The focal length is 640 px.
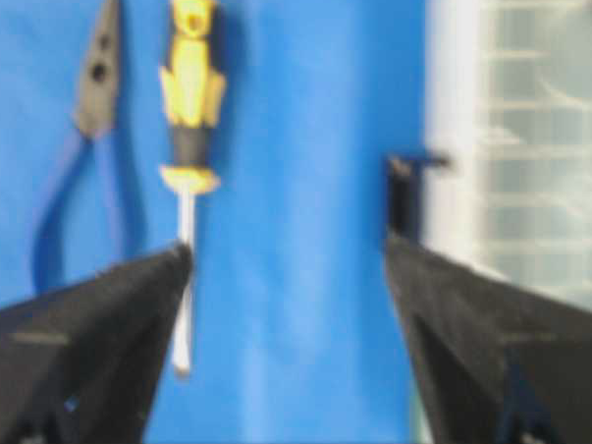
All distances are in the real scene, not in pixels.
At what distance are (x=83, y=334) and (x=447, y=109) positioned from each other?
0.223m

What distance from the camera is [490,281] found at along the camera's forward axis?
0.395 feet

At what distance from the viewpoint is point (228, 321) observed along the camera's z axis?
0.988 feet

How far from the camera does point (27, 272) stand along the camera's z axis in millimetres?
296

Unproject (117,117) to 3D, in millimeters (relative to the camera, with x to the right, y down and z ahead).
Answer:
(-81, -48, 291)

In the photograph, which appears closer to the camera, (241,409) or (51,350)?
(51,350)

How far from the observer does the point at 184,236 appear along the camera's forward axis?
0.966 feet

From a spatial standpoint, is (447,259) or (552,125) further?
(552,125)

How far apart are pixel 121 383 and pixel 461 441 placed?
0.065 metres

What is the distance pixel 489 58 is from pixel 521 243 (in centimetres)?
8.7

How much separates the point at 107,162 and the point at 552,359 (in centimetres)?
24.0

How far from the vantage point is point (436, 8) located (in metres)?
0.284

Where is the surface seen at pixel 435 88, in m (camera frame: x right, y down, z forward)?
(0.063, -0.060, 0.289)

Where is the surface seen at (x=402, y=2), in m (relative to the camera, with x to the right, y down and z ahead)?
(0.047, -0.096, 0.282)

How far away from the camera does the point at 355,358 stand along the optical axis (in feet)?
0.992

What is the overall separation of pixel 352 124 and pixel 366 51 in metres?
0.032

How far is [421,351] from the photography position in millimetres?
137

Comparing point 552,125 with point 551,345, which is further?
point 552,125

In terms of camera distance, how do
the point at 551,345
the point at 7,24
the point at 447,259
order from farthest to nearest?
the point at 7,24, the point at 447,259, the point at 551,345

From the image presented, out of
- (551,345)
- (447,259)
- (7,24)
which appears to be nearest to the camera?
(551,345)

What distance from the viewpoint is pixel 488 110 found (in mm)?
293

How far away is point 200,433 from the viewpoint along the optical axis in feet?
1.012

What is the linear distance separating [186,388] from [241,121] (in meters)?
0.130
